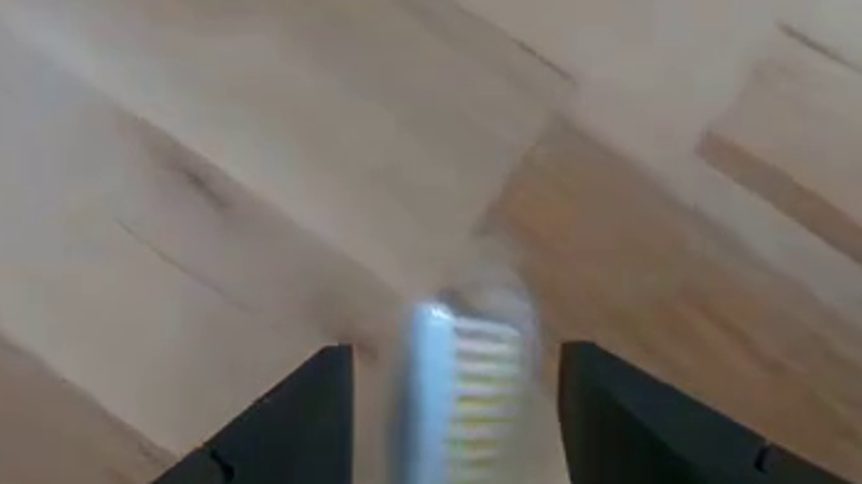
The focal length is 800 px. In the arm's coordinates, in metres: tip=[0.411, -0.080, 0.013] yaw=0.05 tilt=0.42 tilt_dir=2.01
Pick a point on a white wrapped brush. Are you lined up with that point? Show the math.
White wrapped brush: at (450, 396)
Where the gripper would land: (479, 352)
Offset right in the image ≈ -0.004 m
Offset up in the image ≈ -0.007 m
Image right, in the arm's axes = (cos(yaw), sin(yaw)) = (cos(0.05), sin(0.05)) = (0.999, 0.050)
Image up, in the arm's axes = (-sin(yaw), cos(yaw)) = (-0.050, 0.999)
Move = offset right × image right + offset up × image up = -0.004 × (0.999, 0.050) + (-0.007) × (-0.050, 0.999) = (-0.004, -0.007) m
Goal = tip + move = (0.411, -0.080) + (-0.004, -0.007) = (0.407, -0.087) m
Distance to move = √((-0.004)² + (-0.007)²) = 0.008 m
Lined up (within 0.02 m)? 0.008 < 0.02, so yes
